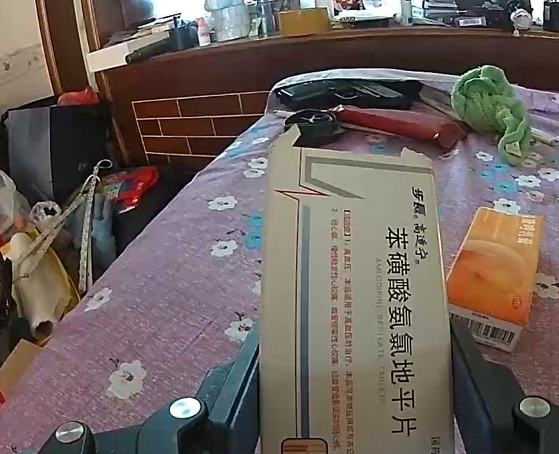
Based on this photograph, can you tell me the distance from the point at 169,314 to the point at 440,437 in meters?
0.195

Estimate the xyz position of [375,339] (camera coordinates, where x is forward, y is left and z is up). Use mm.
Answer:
(99, -24, -29)

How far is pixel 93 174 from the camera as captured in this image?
106.8 centimetres

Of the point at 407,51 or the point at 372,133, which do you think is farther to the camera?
the point at 407,51

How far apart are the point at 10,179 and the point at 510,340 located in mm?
1091

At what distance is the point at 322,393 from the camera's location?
9.5 centimetres

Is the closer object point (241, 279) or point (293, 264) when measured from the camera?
point (293, 264)

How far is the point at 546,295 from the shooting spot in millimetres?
200

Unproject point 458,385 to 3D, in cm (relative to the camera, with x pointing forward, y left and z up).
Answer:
(9.0, -4.3, -4.1)

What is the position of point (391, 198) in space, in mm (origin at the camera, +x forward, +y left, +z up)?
(113, -32, 8)

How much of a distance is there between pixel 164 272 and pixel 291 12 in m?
0.665

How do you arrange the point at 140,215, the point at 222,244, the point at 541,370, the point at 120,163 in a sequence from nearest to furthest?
the point at 541,370
the point at 222,244
the point at 140,215
the point at 120,163

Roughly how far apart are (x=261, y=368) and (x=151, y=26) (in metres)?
1.133

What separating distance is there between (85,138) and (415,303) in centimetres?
118.1

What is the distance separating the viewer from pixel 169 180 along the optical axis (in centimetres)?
100.0

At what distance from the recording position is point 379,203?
11.2cm

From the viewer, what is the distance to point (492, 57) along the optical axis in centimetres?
64.6

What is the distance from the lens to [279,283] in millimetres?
104

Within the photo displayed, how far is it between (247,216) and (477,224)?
0.596 ft

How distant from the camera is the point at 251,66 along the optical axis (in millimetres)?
847

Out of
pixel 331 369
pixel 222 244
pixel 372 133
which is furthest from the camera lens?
pixel 372 133

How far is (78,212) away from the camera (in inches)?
36.89

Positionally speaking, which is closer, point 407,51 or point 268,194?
point 268,194
